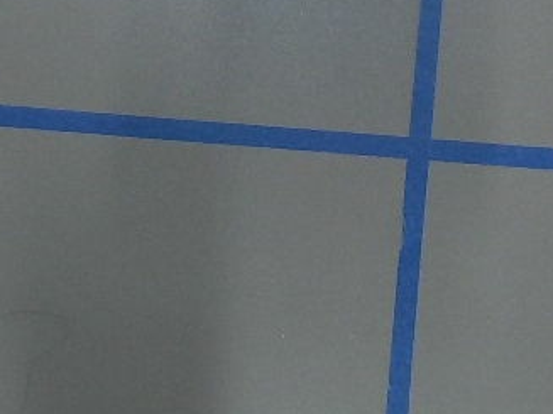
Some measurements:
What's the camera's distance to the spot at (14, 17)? 14.1 in.
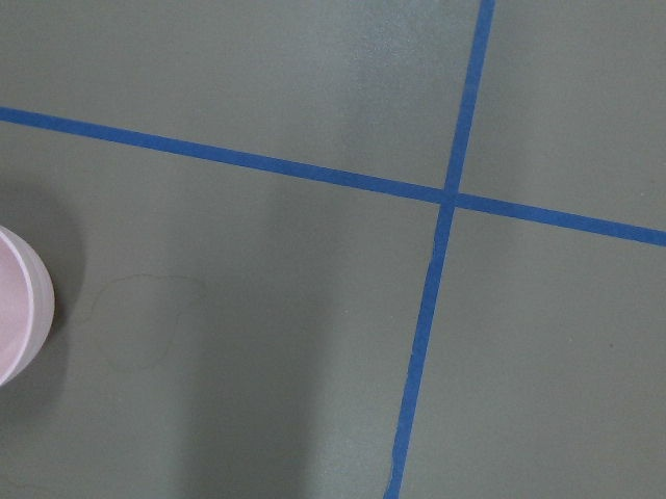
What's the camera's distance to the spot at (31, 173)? 13.4 in.
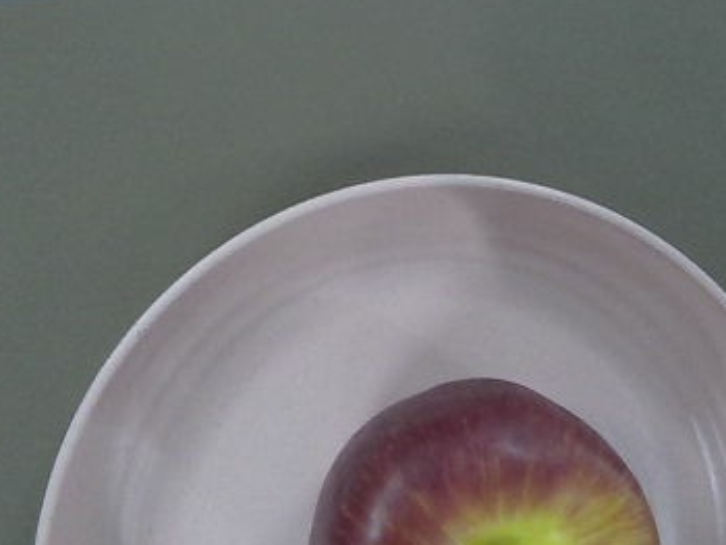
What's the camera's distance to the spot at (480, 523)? 7.7 in.
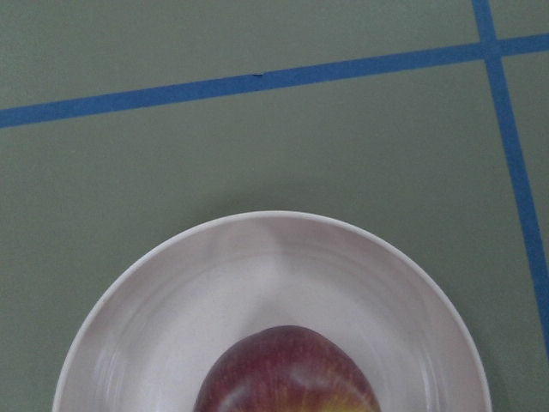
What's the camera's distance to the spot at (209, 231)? 7.2 in.
